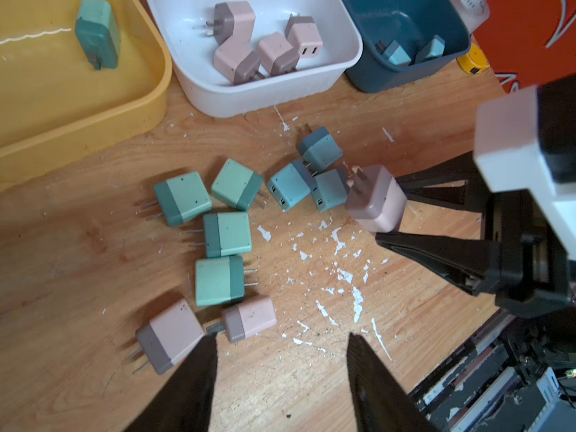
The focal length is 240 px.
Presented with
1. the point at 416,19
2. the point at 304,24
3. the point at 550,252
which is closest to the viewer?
the point at 550,252

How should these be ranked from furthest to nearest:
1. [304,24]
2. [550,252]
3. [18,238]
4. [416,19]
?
[416,19] → [304,24] → [18,238] → [550,252]

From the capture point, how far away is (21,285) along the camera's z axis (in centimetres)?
19.7

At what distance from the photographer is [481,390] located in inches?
13.40

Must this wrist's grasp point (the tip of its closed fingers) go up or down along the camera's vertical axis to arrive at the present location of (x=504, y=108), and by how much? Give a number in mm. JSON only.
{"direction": "up", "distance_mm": 95}

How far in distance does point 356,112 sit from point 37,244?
40.8 centimetres

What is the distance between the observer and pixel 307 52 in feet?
1.151

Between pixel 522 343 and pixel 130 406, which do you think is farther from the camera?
pixel 522 343

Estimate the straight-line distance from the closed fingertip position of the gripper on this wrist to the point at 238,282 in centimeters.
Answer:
14.6

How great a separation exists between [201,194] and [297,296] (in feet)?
0.486

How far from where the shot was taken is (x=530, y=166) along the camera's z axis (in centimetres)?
11.1

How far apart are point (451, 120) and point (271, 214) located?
0.393m

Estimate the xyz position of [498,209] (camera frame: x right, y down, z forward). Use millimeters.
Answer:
(147, -4, 174)

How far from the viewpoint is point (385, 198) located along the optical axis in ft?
0.644

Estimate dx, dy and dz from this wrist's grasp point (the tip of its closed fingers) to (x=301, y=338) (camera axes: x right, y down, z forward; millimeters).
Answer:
(18, 77, 173)

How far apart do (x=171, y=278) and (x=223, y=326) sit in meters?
0.070

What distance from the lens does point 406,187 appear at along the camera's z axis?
0.715 ft

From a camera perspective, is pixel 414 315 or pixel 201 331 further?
pixel 414 315

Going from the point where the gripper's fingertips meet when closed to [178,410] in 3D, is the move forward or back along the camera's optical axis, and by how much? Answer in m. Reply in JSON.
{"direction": "back", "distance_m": 0.033}

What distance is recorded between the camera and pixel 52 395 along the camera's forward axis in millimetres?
191

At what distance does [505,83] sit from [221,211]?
2.446ft

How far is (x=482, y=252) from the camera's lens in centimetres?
15.8

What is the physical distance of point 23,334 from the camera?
0.192m

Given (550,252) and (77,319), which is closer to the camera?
(550,252)

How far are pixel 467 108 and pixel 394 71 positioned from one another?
0.252 m

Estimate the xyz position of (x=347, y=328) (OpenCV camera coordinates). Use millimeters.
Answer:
(69, 123, 291)

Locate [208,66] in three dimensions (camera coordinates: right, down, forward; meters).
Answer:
(-0.102, -0.178, 0.300)
